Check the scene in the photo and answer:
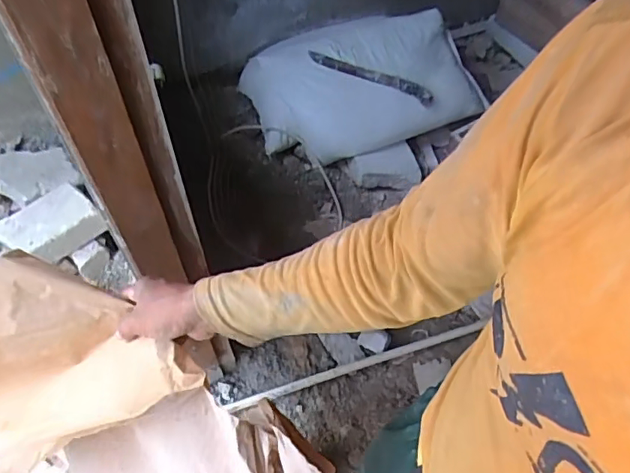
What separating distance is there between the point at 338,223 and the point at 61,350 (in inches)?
41.65

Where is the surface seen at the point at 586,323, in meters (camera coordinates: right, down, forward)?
(0.117, 0.037, 0.217)

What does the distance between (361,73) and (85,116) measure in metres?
1.120

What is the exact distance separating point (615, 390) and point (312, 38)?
1597 mm

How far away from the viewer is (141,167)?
0.649m

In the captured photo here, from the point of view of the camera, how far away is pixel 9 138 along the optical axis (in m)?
1.596

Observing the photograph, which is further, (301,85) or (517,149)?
(301,85)

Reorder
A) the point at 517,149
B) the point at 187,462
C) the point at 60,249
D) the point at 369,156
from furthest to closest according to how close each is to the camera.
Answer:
the point at 369,156, the point at 60,249, the point at 187,462, the point at 517,149

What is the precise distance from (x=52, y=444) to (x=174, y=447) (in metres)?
0.119

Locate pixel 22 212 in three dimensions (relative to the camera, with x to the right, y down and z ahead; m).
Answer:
(-0.804, -0.064, 1.520)

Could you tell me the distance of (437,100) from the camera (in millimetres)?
1599

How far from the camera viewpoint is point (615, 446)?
0.216 meters

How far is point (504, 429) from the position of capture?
30.5 cm

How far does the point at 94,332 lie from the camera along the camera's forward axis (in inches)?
22.77

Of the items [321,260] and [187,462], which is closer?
[321,260]

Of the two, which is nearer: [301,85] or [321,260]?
[321,260]

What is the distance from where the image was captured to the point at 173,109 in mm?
1488

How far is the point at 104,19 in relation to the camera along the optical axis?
495 mm

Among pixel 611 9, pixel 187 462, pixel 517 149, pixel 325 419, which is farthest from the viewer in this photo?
pixel 325 419

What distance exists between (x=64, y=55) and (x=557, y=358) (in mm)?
484

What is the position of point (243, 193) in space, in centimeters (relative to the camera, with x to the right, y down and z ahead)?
(-21.1, -12.8, 158.8)

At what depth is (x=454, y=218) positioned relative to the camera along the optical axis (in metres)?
0.335

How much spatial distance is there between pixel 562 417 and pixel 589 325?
54 mm
